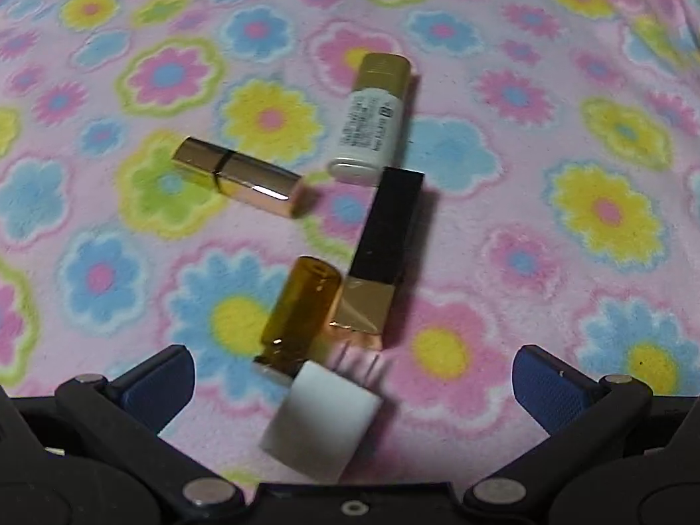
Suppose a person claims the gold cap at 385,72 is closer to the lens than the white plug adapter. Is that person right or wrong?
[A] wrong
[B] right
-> A
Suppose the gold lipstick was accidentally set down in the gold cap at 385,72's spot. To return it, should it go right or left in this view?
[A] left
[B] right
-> A
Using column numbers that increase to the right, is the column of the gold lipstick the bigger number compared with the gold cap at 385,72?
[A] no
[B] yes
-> A
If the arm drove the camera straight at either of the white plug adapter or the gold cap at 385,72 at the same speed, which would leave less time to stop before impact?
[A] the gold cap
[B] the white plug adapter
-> B
